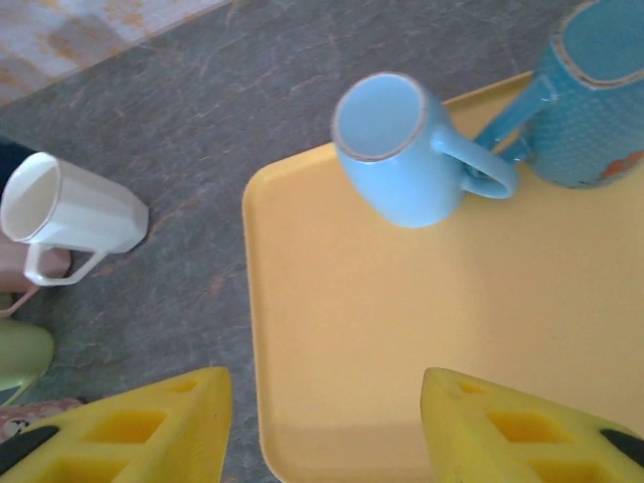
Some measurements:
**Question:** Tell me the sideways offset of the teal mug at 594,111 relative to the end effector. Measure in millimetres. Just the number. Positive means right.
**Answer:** 131

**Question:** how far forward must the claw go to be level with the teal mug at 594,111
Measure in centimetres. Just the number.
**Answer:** 13

